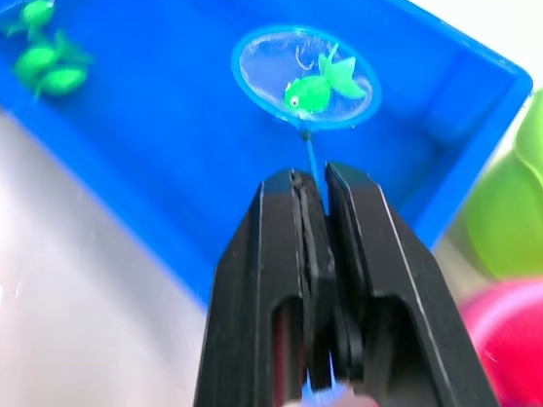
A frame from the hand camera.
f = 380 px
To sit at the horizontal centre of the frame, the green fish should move right.
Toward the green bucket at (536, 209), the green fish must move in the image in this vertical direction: down.
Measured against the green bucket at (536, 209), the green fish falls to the left in the image.
